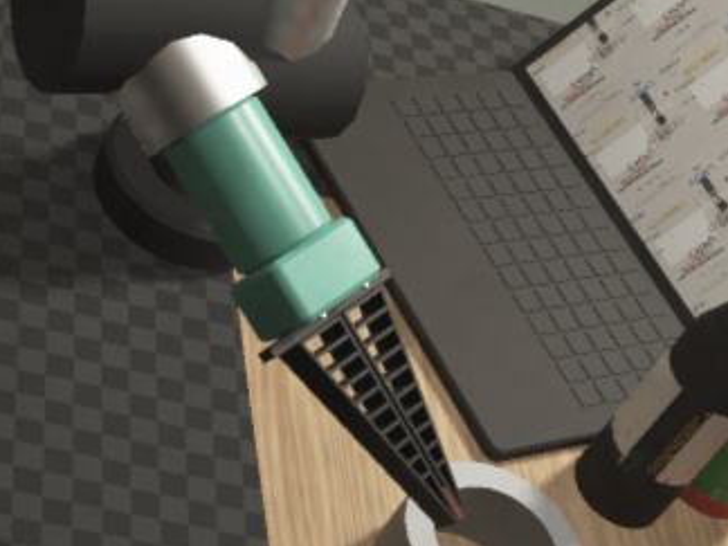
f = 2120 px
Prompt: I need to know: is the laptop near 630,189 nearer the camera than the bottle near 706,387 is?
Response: nope

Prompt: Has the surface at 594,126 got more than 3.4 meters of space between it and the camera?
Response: nope

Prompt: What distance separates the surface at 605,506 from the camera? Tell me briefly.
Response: Close to 1.30 meters.

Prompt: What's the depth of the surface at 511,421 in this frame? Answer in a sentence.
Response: It's roughly 1.31 meters from the lens.

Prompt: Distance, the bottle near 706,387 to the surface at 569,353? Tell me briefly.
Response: approx 0.16 meters

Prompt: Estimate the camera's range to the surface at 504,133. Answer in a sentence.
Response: That's 1.49 meters.

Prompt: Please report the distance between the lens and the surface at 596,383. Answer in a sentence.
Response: It's roughly 1.36 meters from the lens.

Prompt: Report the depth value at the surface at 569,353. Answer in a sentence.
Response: The surface at 569,353 sits about 1.37 meters away.

